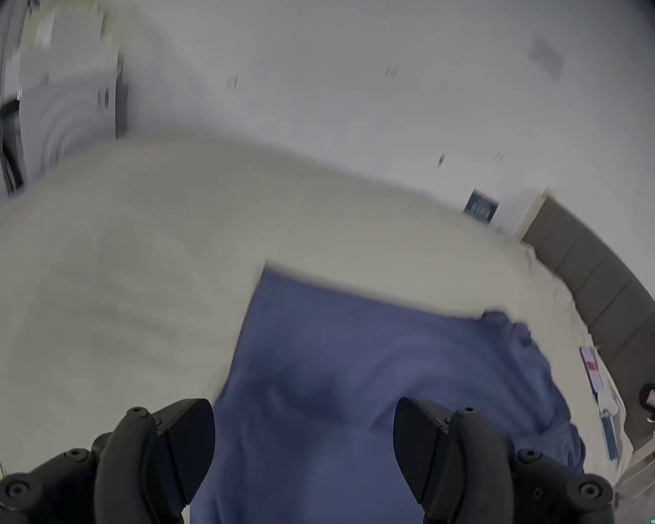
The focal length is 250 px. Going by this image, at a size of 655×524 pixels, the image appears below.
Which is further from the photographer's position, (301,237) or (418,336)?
(301,237)

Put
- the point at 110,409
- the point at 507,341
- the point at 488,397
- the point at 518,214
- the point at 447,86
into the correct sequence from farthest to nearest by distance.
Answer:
1. the point at 518,214
2. the point at 447,86
3. the point at 507,341
4. the point at 488,397
5. the point at 110,409

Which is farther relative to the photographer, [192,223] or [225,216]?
[225,216]

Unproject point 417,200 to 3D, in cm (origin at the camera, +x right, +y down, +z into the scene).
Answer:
(36.0, -25.0, 96.2)

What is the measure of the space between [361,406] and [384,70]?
113.9cm

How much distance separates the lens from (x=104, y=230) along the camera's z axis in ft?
1.14

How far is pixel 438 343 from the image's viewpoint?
37.1 centimetres

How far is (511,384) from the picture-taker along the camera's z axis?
344 mm

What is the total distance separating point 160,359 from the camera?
0.746 feet

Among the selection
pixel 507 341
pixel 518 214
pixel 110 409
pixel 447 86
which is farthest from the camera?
pixel 518 214

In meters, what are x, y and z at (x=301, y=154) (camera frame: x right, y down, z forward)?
(-0.111, -0.487, 1.075)

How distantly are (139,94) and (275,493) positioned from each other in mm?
1592

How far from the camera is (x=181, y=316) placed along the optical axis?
11.03 inches

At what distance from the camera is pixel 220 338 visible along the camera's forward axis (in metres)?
0.28

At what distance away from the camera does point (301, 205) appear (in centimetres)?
59.9

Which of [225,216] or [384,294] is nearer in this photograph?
[384,294]

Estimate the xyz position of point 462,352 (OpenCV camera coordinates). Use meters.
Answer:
(0.232, 0.146, 0.372)

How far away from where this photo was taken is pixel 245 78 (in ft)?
2.88

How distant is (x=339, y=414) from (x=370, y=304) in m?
0.19

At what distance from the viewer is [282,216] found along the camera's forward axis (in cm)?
53.1

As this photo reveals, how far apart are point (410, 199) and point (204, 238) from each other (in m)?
0.78

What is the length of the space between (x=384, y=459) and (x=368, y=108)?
3.721 ft

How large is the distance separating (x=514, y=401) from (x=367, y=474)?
0.31 metres
